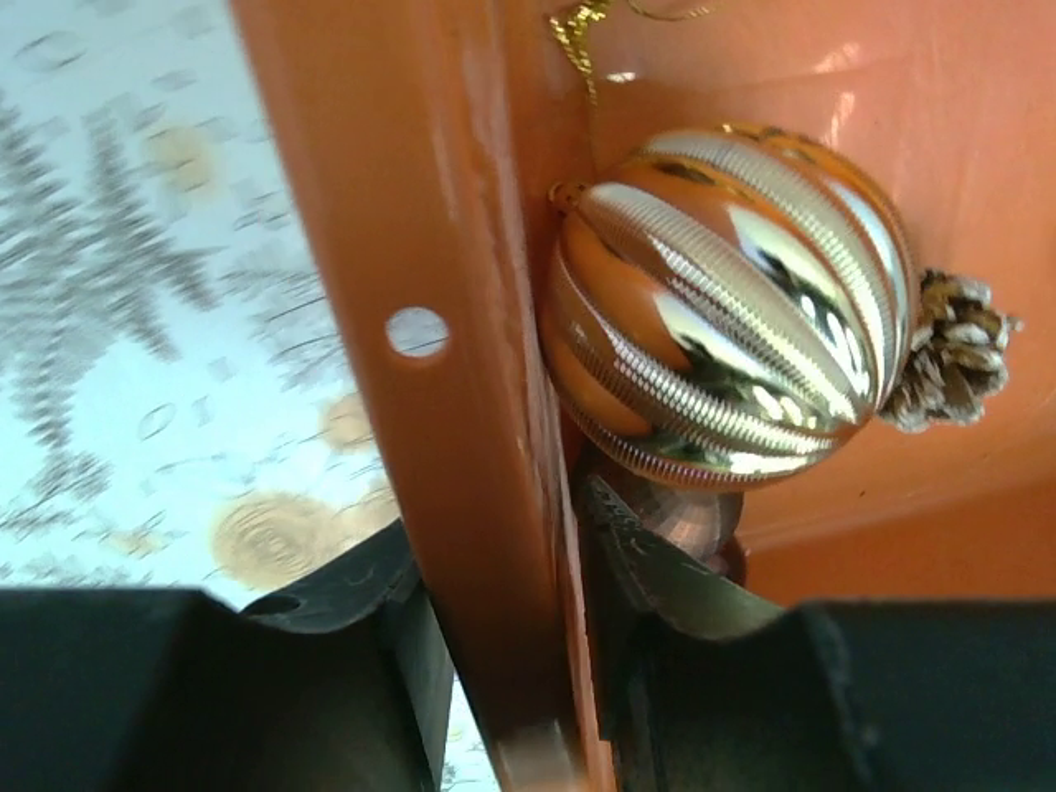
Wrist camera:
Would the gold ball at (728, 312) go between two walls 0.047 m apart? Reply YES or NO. NO.
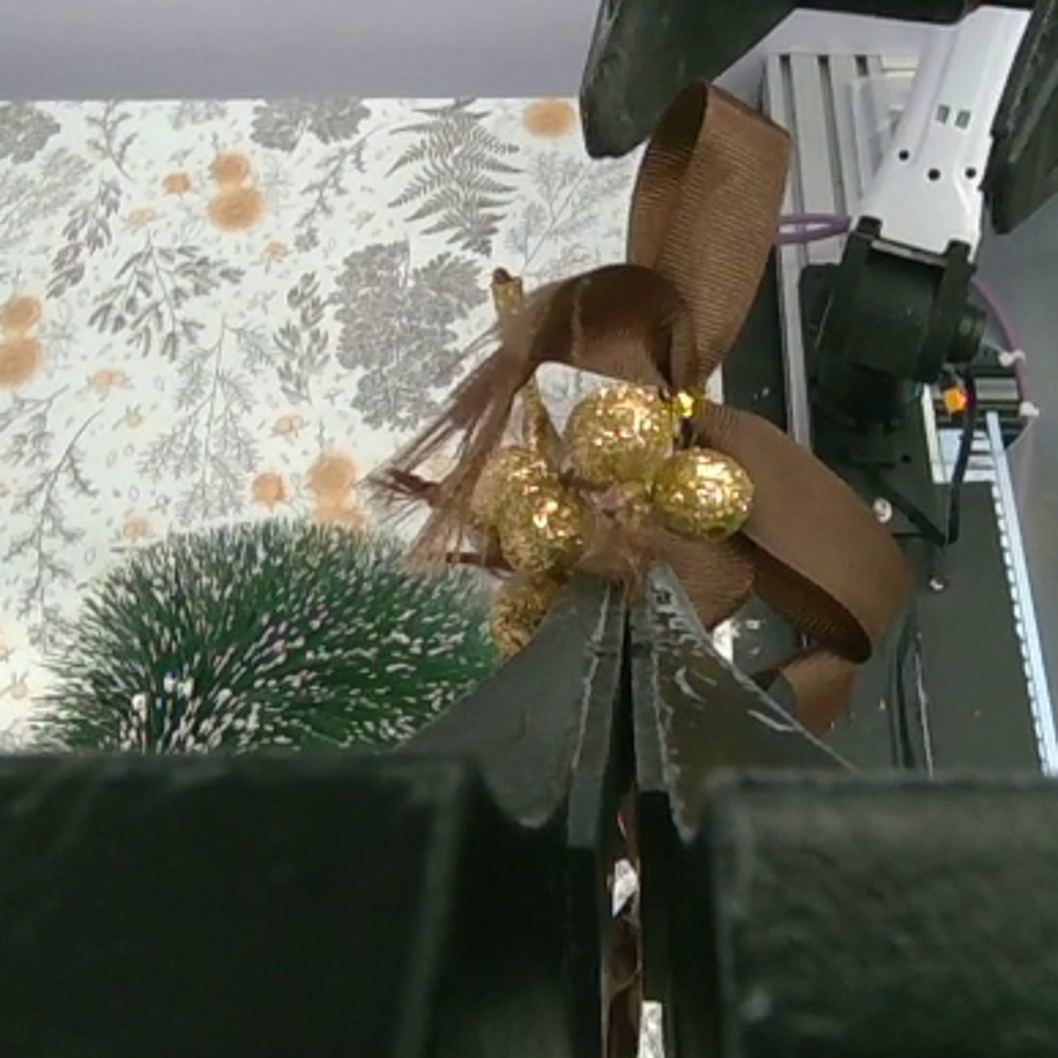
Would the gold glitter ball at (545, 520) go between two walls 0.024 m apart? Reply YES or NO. YES.
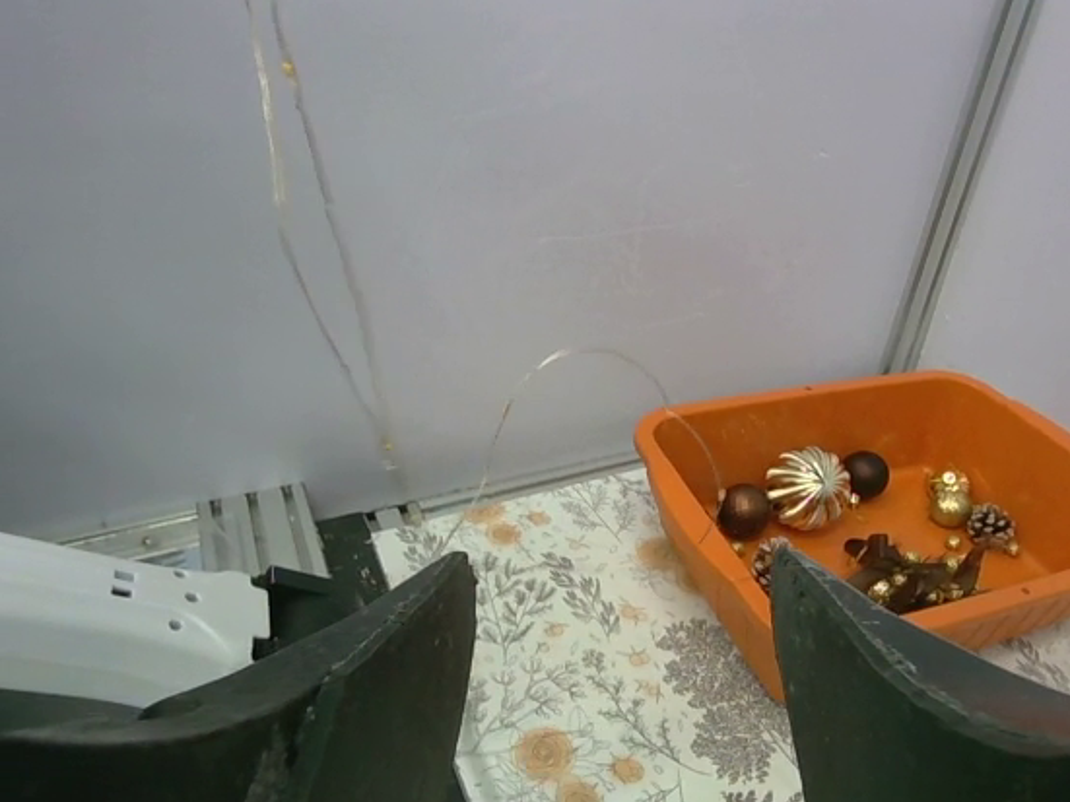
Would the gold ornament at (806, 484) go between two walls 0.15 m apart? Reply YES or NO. YES.
